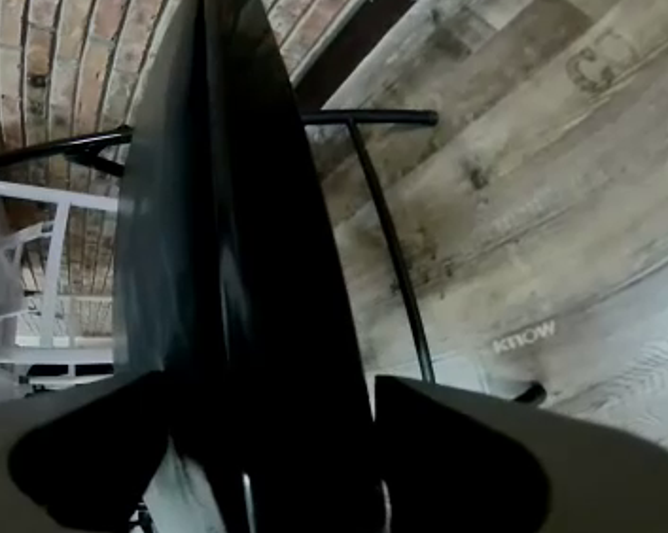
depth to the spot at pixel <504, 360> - 37.5 cm.
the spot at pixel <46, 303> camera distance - 35.4 cm.
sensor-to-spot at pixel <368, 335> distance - 53.1 cm.
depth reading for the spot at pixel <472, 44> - 38.4 cm.
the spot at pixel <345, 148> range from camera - 57.7 cm.
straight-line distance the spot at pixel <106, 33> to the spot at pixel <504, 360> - 80.7 cm.
